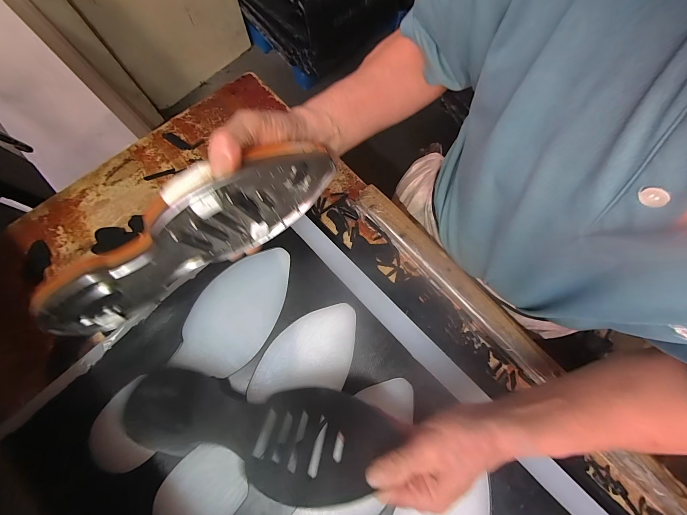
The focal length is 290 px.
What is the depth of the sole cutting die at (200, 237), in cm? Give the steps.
Endpoints: (32, 316), (325, 149)
Actual span ≈ 30.9 cm
Span in pixels = √((325 − 32)² + (316 − 149)²) = 337 px
Depth = focal length × actual span / span in pixels = 290 × 30.9 / 337 = 26.6 cm
